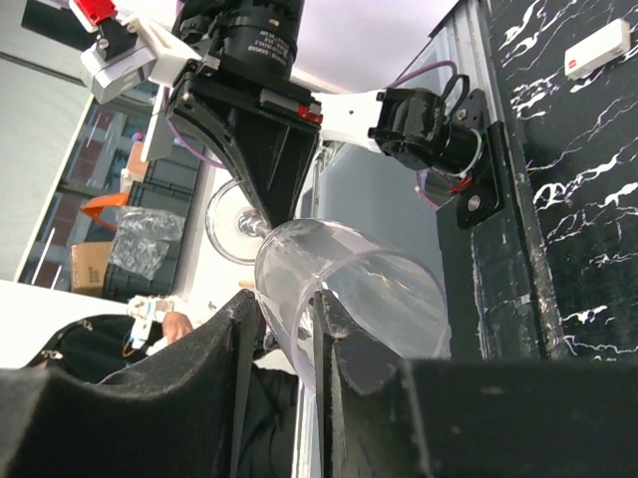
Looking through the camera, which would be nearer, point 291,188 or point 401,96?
point 291,188

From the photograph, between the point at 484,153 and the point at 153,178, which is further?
the point at 153,178

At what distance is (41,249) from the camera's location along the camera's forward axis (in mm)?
2377

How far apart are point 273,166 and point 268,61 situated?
0.072 m

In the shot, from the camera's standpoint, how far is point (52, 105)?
267.2 centimetres

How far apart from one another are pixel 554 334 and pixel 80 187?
109.48 inches

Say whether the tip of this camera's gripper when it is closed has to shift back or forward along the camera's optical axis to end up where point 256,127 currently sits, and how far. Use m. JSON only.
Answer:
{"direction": "forward", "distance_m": 0.151}

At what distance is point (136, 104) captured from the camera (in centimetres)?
292.2

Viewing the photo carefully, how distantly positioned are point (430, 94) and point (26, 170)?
106.70 inches

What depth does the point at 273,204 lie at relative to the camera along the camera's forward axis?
312 mm

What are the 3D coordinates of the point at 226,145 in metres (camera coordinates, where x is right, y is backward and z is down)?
(-0.065, -0.301, -0.065)

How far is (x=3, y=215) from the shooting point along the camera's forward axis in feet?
7.657

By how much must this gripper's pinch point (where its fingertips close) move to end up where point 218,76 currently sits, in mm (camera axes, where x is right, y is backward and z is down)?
(-53, -131, -125)

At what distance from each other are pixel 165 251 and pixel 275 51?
2.109m

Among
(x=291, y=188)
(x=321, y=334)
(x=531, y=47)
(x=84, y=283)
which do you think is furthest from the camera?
(x=84, y=283)

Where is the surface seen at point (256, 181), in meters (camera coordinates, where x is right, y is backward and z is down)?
(-0.044, -0.306, -0.041)

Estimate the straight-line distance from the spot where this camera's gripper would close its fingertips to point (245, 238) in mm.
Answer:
196

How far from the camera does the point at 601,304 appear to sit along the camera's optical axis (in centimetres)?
37.7

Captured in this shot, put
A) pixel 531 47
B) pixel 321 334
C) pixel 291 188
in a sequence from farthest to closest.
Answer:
pixel 531 47 → pixel 291 188 → pixel 321 334

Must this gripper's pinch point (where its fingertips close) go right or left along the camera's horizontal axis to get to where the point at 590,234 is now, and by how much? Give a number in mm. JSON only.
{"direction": "right", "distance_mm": 263}

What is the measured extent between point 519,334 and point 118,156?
2.834 metres

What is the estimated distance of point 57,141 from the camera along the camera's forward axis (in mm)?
2610

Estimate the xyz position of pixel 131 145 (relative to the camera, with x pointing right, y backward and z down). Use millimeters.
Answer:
(-1246, -2821, -618)

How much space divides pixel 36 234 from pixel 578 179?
105.90 inches

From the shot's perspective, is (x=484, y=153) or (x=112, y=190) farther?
(x=112, y=190)

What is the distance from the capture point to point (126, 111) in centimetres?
288.2

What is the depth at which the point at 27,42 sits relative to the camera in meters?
2.728
